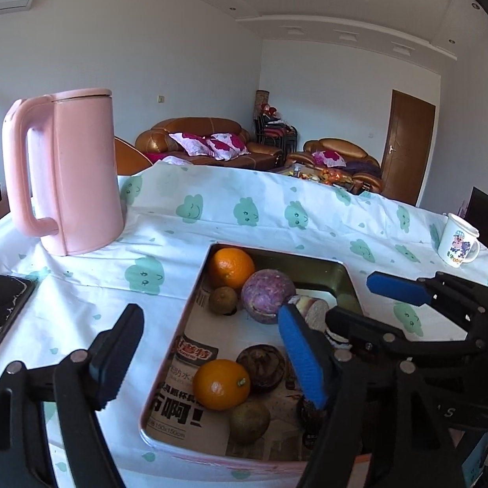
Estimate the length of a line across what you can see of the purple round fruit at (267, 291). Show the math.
Physical span: about 4.6 cm
Endpoints: (250, 316), (281, 272)
Apparent span = sqrt((281 - 250)^2 + (316 - 272)^2) = 54 px
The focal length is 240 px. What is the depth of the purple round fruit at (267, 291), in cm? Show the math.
Depth = focal length * physical span / apparent span = 240 * 4.6 / 54 = 20.4 cm
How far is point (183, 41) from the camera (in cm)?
226.8
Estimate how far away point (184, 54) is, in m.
2.394
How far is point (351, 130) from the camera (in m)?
3.326
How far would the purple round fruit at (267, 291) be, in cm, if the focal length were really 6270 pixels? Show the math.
Depth = focal length * physical span / apparent span = 6270 * 4.6 / 54 = 534.1 cm
